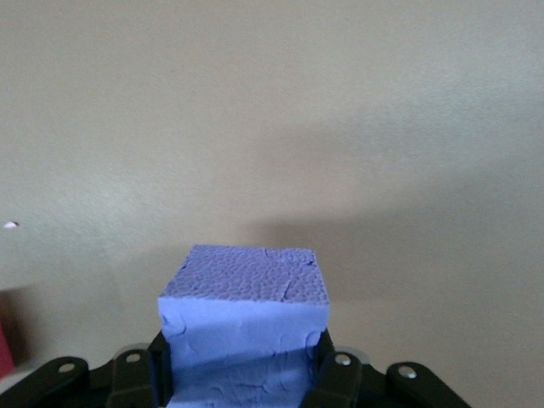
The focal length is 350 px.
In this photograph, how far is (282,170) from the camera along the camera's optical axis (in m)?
0.24

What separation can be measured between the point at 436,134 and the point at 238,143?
0.448 ft

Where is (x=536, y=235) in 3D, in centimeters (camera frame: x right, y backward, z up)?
(19.0, -24.8, -2.3)

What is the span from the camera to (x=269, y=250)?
16.8 centimetres

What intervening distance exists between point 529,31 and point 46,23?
32.3cm

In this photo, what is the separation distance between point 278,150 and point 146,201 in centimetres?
9.8

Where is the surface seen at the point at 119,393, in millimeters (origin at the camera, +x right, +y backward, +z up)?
(-40, -89, -49)

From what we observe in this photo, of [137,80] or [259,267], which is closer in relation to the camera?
[259,267]

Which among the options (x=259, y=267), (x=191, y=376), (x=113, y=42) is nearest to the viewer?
(x=191, y=376)

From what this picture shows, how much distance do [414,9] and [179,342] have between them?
0.25 metres

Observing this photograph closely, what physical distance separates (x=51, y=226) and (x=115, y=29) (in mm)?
142

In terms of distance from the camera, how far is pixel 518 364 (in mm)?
257

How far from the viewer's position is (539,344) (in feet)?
0.84

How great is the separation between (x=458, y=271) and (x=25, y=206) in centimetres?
31.0

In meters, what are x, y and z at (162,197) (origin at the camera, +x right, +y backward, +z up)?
(-0.076, -0.240, 0.005)

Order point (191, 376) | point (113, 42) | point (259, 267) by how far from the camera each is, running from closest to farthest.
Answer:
point (191, 376) → point (259, 267) → point (113, 42)

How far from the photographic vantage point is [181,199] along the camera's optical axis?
0.788 ft

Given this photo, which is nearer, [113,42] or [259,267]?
[259,267]

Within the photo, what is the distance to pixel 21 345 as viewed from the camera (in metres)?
0.25

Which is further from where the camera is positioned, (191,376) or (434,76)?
(434,76)

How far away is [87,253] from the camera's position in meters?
0.24

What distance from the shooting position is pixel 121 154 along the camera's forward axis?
0.775 feet

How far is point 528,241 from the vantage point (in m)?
0.25
